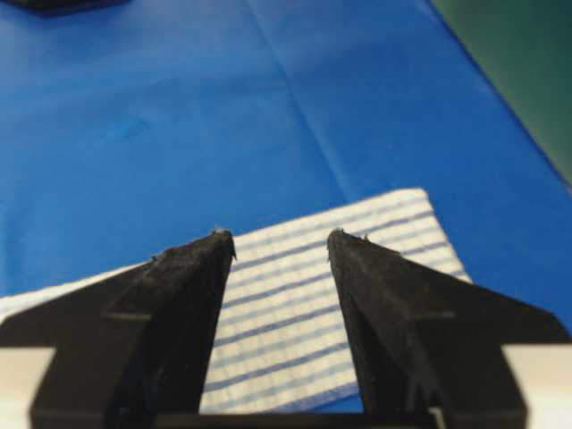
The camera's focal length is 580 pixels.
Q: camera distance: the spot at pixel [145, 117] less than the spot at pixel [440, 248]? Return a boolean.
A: False
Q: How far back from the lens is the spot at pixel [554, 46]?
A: The camera sees the spot at pixel [554, 46] at a depth of 546 millimeters.
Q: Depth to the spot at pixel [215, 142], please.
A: The spot at pixel [215, 142] sits 496 millimeters from the camera.
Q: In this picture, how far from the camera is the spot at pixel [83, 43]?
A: Seen from the camera, the spot at pixel [83, 43] lies at a depth of 591 millimeters.
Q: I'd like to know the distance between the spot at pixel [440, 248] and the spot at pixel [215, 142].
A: Going straight from the spot at pixel [440, 248] to the spot at pixel [215, 142] covers 206 millimeters.
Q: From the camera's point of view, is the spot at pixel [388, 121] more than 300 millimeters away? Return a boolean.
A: True
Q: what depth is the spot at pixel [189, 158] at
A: The range from the camera to the spot at pixel [189, 158] is 485 millimeters.
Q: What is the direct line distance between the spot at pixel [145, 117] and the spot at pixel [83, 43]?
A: The vector from the spot at pixel [145, 117] to the spot at pixel [83, 43] has a length of 139 millimeters.
